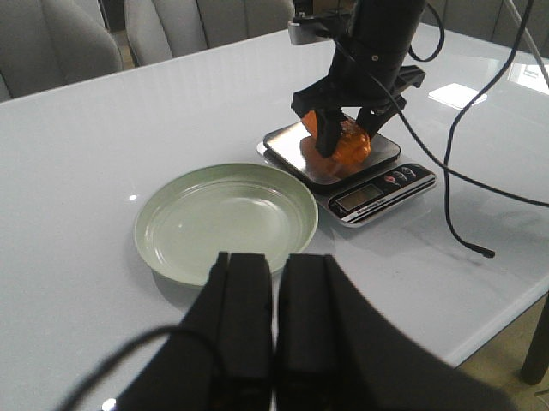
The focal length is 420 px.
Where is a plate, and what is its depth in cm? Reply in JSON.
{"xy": [224, 207], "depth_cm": 49.8}
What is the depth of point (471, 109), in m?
0.676
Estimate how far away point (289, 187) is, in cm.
50.0
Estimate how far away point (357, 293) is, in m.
0.091
